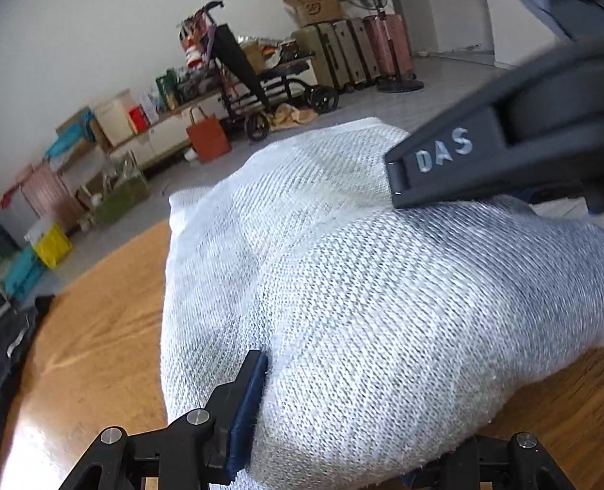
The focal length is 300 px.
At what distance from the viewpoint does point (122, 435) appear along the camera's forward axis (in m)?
0.062

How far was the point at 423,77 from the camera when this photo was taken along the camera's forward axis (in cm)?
226.3

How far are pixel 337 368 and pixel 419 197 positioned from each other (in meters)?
0.046

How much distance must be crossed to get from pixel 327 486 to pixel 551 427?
0.151 metres

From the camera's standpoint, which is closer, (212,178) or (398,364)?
(398,364)

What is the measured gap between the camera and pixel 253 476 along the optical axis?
69 mm

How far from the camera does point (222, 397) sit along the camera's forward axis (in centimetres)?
8.0

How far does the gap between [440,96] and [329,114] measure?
0.803m

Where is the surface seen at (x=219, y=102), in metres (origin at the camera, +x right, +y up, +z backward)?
(-0.579, 1.011, -1.872)

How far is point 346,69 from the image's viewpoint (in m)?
2.210

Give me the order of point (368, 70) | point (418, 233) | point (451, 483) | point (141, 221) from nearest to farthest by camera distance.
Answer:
point (451, 483)
point (418, 233)
point (141, 221)
point (368, 70)

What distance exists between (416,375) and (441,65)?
3.579 m

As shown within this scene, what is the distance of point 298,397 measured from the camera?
2.76 inches

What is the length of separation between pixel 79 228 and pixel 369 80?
9.165ft

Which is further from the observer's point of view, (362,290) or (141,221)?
(141,221)

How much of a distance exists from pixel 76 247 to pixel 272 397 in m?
2.447

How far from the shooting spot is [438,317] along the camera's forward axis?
63 mm

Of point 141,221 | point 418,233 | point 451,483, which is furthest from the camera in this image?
point 141,221

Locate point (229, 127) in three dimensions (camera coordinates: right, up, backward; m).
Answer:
(-0.520, 0.844, -1.969)

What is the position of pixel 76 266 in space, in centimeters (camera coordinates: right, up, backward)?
(-150.4, -8.0, -156.7)

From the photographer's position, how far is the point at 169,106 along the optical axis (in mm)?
1946

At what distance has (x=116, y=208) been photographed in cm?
177.4

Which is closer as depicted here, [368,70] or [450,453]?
[450,453]
